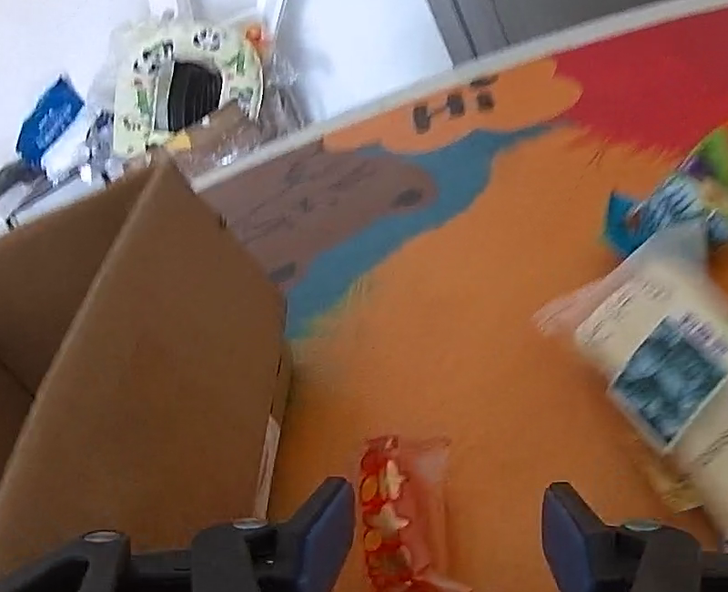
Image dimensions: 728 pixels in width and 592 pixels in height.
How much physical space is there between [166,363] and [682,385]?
13.8 cm

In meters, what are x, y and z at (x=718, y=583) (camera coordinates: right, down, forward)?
(0.047, 0.039, 0.077)

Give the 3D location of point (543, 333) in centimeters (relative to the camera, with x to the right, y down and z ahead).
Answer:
(6.3, 1.3, 23.3)

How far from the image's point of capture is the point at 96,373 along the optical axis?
16.0 cm

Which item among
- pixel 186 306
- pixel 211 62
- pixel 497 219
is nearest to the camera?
pixel 186 306

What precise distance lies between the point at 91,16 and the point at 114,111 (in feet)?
1.355

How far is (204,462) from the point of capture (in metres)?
0.185

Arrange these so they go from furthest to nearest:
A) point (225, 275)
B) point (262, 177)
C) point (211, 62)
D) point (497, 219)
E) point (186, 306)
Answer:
point (211, 62)
point (262, 177)
point (497, 219)
point (225, 275)
point (186, 306)

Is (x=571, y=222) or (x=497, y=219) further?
(x=497, y=219)

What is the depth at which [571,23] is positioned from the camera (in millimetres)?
1735

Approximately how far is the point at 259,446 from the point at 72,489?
0.080 meters

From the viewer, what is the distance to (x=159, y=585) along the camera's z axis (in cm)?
8.7

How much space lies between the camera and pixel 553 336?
22.9 centimetres

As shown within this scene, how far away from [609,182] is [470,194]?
2.64 inches

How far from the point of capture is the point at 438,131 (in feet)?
1.243

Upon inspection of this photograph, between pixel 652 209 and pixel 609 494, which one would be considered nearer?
pixel 609 494

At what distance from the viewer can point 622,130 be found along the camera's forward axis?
0.303 m

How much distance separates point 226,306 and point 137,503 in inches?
3.15

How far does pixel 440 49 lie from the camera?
181.3cm

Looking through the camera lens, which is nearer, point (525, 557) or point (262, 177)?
point (525, 557)

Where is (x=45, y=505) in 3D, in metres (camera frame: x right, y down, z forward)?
(-0.070, 0.044, 0.132)

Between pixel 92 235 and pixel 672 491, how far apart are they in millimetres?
216

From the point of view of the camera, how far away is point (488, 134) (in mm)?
354
